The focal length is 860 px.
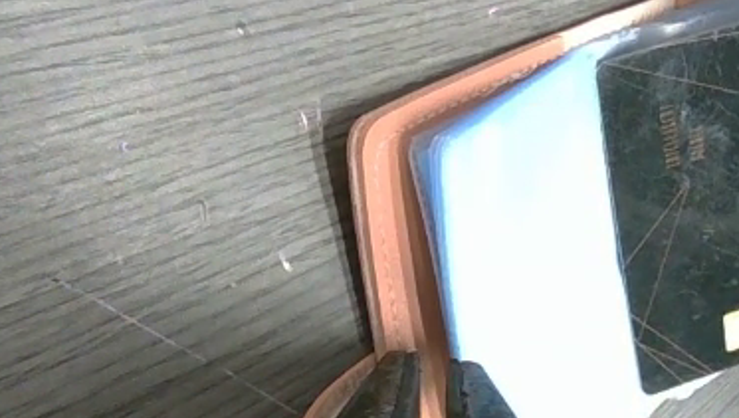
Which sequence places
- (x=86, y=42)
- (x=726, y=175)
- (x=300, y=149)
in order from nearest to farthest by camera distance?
1. (x=86, y=42)
2. (x=300, y=149)
3. (x=726, y=175)

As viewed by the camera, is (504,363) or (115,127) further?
(504,363)

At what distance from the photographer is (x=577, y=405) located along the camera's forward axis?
0.609 ft

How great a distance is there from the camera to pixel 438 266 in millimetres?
147

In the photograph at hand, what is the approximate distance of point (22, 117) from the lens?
0.107 meters

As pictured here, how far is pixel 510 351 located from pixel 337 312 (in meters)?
0.041

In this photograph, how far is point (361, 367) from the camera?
0.146 metres

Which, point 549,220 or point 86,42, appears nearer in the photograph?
point 86,42

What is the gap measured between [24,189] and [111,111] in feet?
0.048

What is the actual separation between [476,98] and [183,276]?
0.063 meters

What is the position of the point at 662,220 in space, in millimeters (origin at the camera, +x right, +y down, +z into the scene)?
(65, 3, 185)

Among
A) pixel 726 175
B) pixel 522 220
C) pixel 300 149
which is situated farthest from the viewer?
pixel 726 175

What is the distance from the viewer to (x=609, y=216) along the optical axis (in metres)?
0.183

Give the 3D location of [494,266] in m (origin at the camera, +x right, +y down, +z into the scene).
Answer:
(0.023, 0.011, 0.157)

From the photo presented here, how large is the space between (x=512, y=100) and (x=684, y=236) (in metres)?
0.061

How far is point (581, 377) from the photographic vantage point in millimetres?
185

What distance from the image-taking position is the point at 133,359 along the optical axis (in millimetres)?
121

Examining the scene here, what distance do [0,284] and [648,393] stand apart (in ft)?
0.501

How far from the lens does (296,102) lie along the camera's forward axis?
13.3 cm

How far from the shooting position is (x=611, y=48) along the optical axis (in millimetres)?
175

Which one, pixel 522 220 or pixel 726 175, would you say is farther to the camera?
pixel 726 175

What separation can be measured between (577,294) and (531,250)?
0.068 ft

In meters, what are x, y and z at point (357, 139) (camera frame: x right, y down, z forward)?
(-0.001, -0.011, 0.136)
